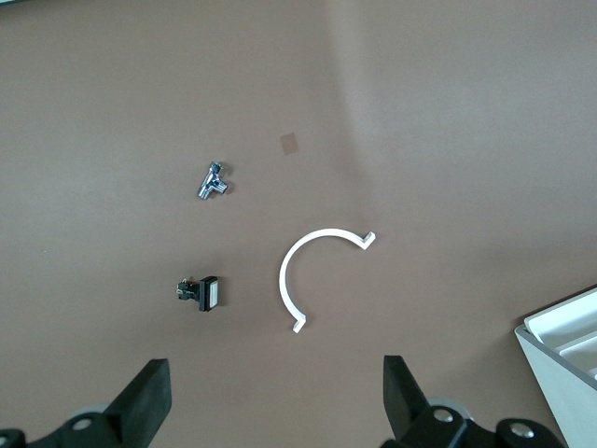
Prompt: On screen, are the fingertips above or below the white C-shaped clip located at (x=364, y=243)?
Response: Below.

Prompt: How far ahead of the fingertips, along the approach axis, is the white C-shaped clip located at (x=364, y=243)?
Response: About 39.3 cm.

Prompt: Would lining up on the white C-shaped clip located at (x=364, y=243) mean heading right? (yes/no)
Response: Yes.

